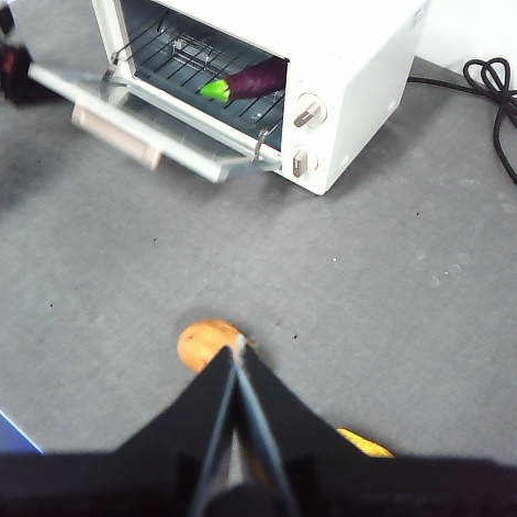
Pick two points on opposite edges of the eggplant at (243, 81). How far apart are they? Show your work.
Real span ~ 3.2 cm
Endpoints: (240, 71), (249, 98)
Span in the image = sqrt((249 - 240)**2 + (98 - 71)**2) = 28 px
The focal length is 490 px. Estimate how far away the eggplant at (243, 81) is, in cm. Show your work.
Depth = focal length * real span / span in the image = 490 * 3.2 / 28 = 56.0 cm
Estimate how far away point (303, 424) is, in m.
0.089
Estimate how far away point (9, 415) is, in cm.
50.9
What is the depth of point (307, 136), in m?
0.559
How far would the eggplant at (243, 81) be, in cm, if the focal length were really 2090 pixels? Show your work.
Depth = focal length * real span / span in the image = 2090 * 3.2 / 28 = 238.9 cm
